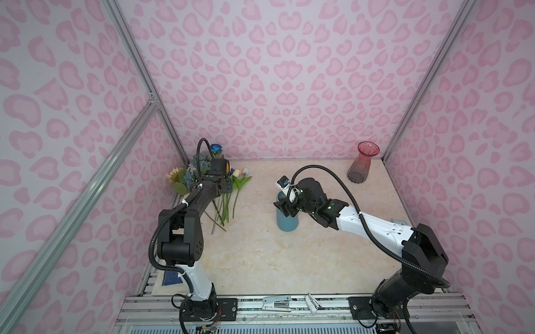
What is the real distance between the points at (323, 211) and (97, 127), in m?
0.759
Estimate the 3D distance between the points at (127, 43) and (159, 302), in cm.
96.4
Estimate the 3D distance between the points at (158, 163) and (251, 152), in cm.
48.3
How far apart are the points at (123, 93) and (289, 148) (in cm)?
79.0
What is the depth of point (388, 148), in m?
1.201
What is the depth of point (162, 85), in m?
0.914
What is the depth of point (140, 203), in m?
0.867
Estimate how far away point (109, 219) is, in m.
0.717
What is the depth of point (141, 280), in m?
0.858
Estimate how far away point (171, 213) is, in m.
0.503
